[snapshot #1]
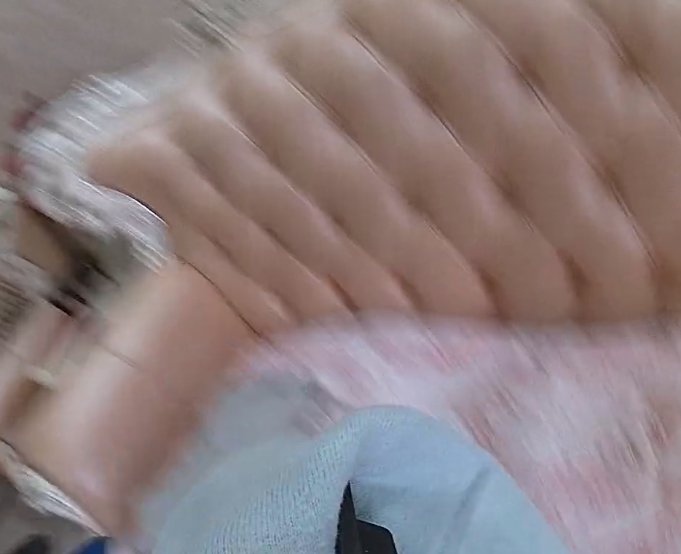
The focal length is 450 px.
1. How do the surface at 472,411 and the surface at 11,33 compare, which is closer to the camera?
surface at 472,411
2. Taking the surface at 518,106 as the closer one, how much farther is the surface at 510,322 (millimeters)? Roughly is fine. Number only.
166
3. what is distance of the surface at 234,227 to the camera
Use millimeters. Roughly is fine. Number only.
784
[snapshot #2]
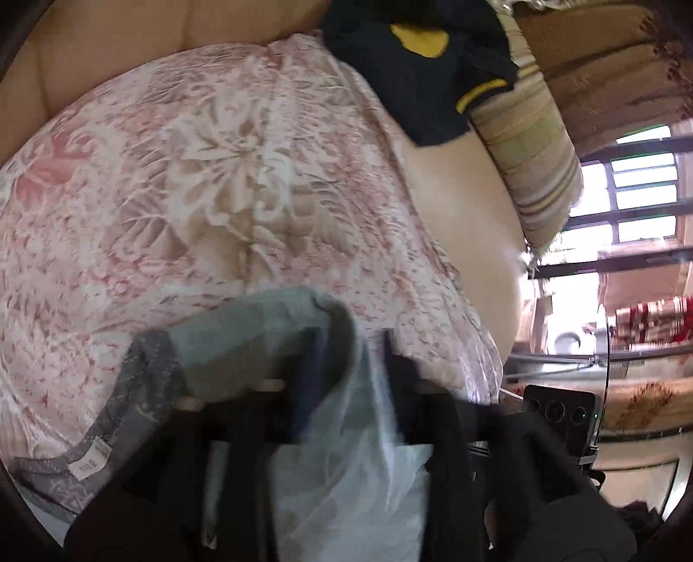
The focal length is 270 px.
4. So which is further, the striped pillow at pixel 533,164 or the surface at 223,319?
striped pillow at pixel 533,164
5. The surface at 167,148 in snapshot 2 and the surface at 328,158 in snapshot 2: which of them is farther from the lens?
surface at 328,158 in snapshot 2
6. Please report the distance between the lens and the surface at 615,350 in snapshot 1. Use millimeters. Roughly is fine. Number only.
526
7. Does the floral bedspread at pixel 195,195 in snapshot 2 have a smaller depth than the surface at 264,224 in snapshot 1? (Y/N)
Y
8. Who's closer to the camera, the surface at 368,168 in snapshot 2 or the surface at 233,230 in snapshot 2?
surface at 233,230 in snapshot 2
